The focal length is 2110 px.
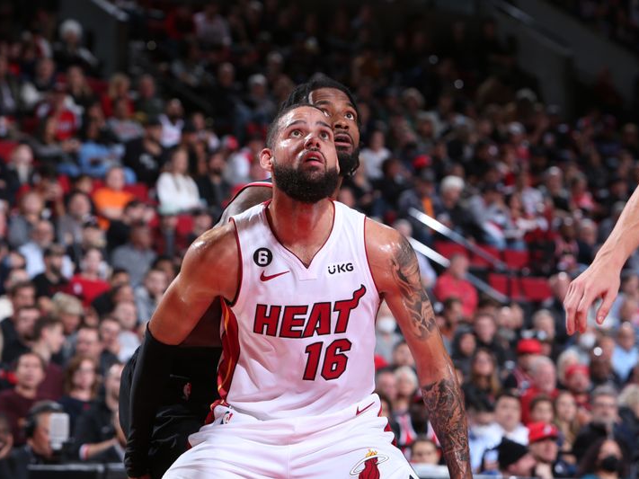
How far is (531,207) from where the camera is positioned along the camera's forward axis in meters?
28.6

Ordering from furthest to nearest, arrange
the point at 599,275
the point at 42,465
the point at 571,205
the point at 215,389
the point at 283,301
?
the point at 571,205 > the point at 42,465 > the point at 215,389 > the point at 283,301 > the point at 599,275

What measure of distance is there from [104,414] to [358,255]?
7.39 meters

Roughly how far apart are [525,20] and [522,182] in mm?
11839

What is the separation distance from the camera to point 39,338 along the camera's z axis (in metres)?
15.8

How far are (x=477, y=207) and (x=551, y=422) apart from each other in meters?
10.3

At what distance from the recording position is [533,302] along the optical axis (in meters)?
25.2

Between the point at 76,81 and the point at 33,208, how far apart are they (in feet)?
17.2

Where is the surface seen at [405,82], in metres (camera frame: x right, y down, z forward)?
(1.41, -2.56, 34.45)

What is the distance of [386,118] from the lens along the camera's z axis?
101ft

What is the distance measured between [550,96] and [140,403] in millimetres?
32211

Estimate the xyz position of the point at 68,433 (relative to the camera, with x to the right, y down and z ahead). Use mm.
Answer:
(-1659, 1284, 13967)

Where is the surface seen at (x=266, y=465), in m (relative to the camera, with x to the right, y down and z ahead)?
(-0.17, 0.73, 6.76)

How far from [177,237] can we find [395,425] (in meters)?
6.61

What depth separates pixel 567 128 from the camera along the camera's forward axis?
3559cm

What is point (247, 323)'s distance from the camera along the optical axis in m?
6.99

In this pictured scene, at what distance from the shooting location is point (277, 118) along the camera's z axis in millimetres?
7359

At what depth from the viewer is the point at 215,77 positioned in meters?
29.7

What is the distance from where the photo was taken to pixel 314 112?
23.3 ft

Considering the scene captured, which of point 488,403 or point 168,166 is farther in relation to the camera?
point 168,166

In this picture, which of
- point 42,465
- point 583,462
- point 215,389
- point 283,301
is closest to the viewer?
point 283,301

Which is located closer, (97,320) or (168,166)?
(97,320)

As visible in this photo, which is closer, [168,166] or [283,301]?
[283,301]
